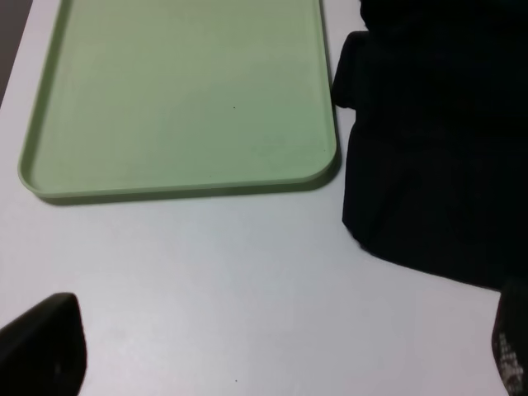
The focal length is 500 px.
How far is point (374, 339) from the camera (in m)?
0.348
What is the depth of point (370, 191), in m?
0.390
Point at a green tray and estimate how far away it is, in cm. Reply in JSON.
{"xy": [166, 95], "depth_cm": 47.4}
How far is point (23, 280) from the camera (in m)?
0.390
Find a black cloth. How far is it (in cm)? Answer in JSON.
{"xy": [433, 82], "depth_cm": 42.3}
